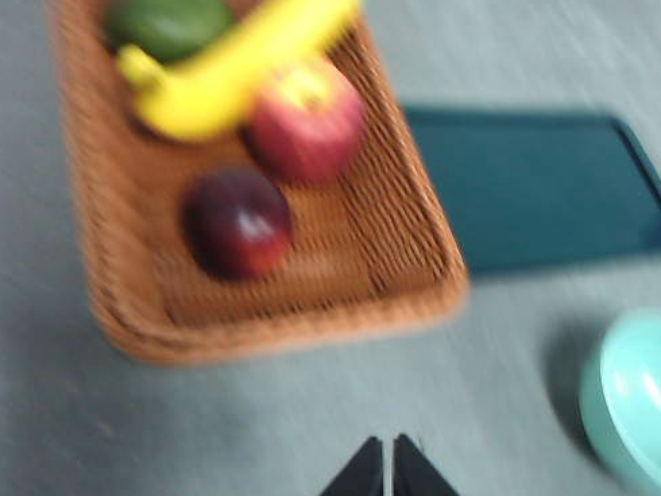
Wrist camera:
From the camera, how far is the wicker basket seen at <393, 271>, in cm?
38.4
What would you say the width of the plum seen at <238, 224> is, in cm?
5.6
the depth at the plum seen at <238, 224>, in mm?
316
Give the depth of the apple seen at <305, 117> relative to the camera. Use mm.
355
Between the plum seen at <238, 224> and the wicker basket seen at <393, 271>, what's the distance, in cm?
10.7
